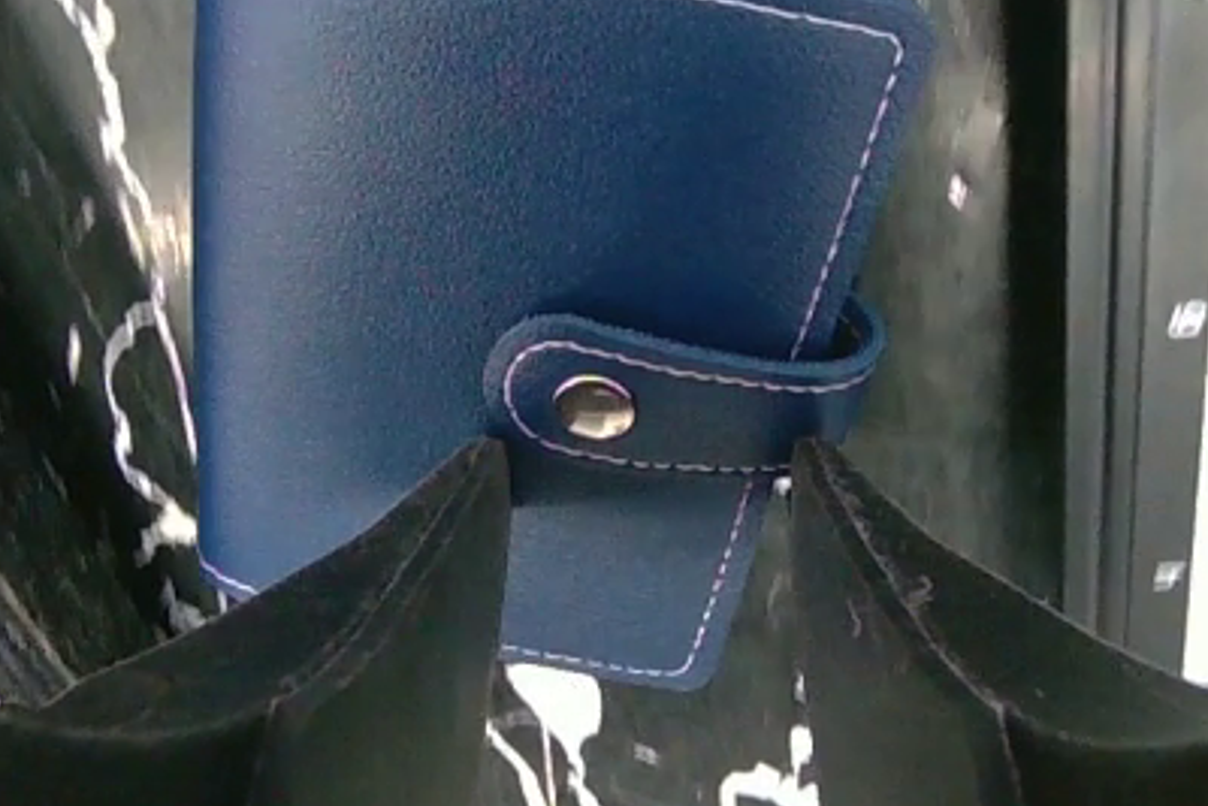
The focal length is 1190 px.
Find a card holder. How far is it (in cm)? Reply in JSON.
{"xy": [548, 128], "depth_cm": 12.2}
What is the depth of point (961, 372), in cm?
15.4
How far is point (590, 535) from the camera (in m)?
0.153
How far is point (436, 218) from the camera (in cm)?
12.9
